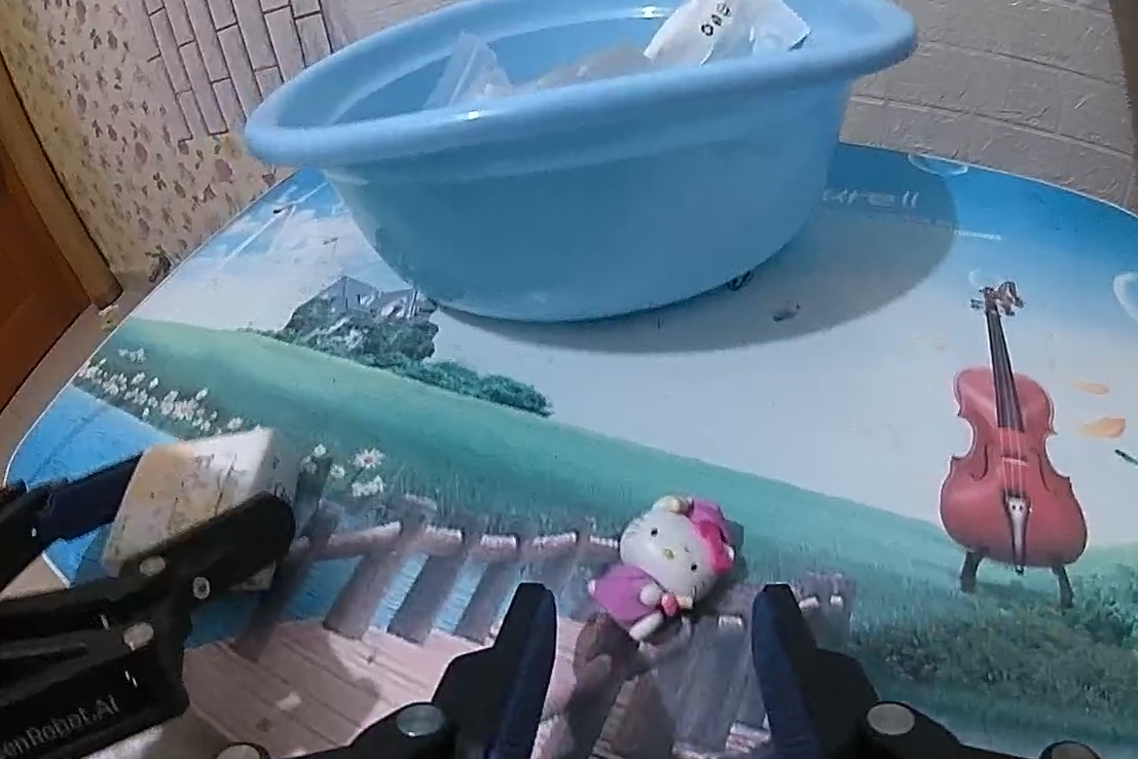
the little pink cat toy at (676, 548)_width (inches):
0.9
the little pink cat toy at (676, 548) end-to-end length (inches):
1.4
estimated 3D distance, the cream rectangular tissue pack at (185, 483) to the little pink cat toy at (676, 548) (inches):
5.9
